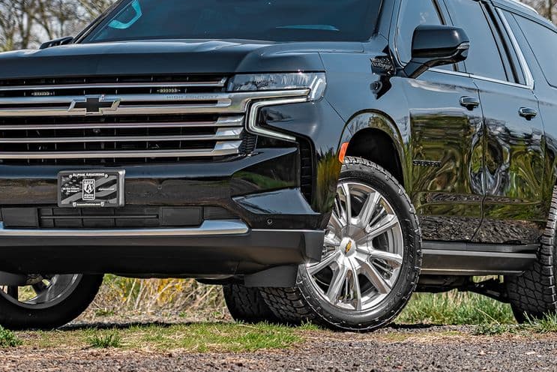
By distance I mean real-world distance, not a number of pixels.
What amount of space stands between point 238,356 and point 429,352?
0.90m

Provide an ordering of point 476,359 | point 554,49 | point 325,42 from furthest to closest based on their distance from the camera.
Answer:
point 554,49, point 325,42, point 476,359

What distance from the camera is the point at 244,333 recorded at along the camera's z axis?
21.1ft

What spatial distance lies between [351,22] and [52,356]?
2.60 meters

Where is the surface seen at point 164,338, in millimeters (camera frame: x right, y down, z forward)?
(-564, 754, 6377)

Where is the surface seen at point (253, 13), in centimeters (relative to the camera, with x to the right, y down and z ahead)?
(-15, -99, 730)

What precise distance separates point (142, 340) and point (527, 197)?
312cm

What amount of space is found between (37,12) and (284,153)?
84.7 ft

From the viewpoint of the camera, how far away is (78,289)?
7.76 m

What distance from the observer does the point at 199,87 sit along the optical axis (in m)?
5.99

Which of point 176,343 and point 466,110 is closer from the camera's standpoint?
point 176,343

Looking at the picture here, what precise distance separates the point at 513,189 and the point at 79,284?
2769mm

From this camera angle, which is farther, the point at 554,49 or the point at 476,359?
the point at 554,49

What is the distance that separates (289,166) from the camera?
5966 millimetres

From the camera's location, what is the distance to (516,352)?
611cm

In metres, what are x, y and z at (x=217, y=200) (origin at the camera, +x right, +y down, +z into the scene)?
(-0.28, 0.07, 5.94)

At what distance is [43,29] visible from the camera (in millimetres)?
31699

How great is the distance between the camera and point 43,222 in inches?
244

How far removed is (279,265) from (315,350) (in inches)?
19.5

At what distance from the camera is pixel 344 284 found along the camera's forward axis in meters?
6.68

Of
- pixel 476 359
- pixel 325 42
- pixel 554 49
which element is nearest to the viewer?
pixel 476 359

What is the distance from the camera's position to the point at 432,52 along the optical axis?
6.89m

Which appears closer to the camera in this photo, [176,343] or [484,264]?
[176,343]
